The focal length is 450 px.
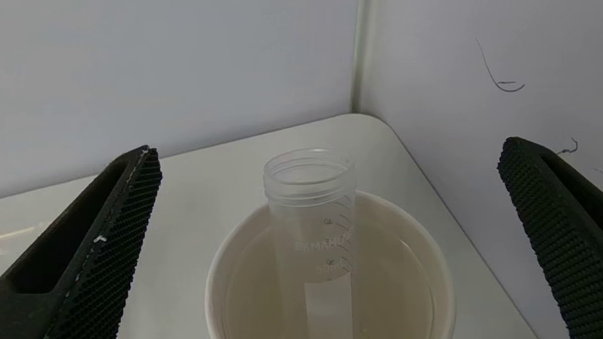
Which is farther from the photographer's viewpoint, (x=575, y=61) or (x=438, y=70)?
(x=438, y=70)

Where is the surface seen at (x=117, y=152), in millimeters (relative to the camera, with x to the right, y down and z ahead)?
(-123, -11, 298)

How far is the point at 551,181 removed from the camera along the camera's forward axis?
0.101m

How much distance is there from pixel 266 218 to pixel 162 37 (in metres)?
0.146

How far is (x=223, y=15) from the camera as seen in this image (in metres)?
0.256

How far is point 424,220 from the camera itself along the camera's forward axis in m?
0.269

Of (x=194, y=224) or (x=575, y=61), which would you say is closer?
(x=575, y=61)

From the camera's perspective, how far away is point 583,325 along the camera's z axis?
0.088 m

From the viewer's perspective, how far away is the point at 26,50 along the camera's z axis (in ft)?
0.759

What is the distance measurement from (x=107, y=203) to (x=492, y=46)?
168 millimetres

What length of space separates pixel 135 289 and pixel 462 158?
0.621ft

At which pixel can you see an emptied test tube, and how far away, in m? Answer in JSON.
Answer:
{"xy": [313, 245], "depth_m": 0.158}

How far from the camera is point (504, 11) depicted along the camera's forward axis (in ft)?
0.596

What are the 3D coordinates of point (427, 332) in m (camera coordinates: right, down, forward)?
(0.039, 0.051, 0.140)

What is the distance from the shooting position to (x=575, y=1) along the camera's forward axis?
15.0 cm

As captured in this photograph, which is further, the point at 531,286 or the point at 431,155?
the point at 431,155

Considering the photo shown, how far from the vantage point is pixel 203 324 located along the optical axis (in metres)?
0.227

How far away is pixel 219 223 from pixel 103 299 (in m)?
0.183
